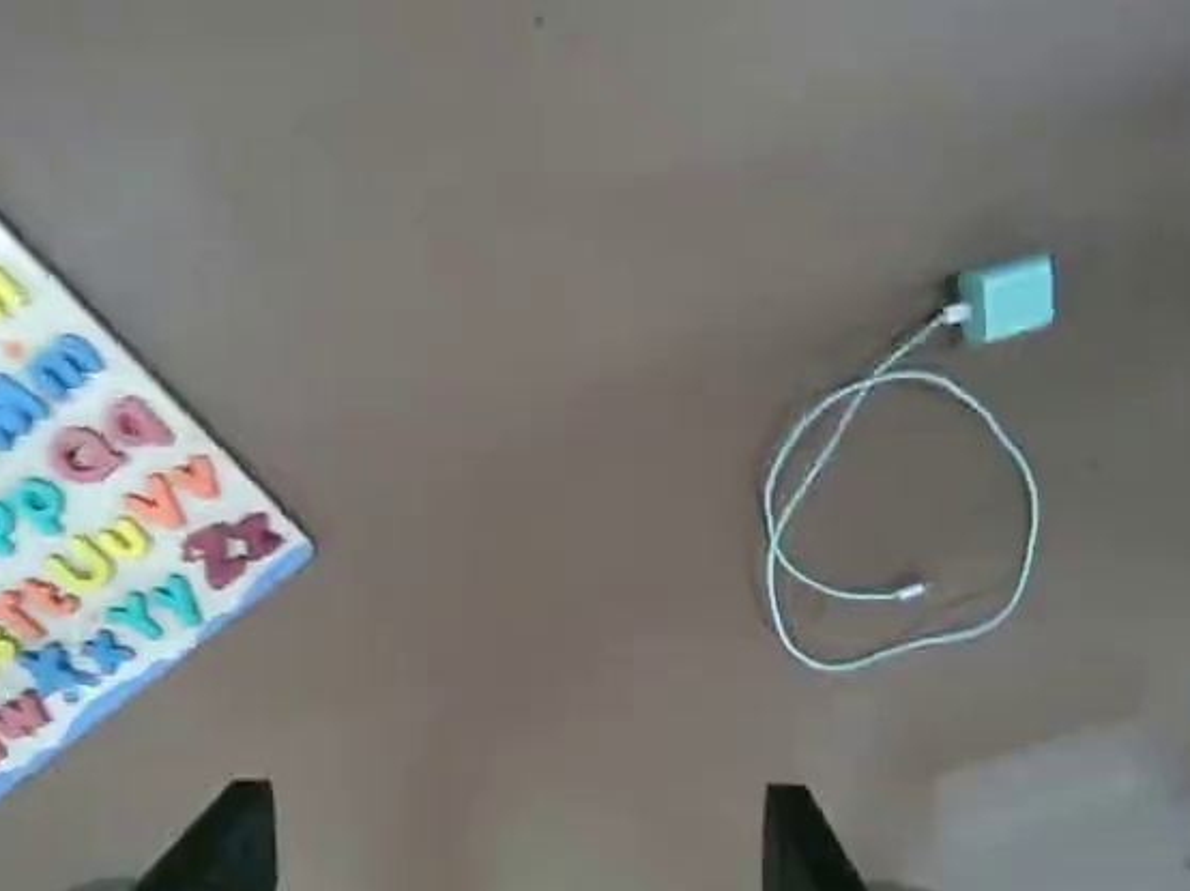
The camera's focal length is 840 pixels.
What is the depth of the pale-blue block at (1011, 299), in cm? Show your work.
Actual span ≈ 4.7 cm
Edge pixels: (972, 309), (1053, 290)
Span in pixels = √((1053 - 972)² + (309 - 290)²) = 83 px
Distance from the camera = focal length · actual span / span in pixels = 840 · 4.7 / 83 = 47.6 cm
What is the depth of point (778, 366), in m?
0.51
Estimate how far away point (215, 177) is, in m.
0.43
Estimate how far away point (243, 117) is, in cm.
42.6
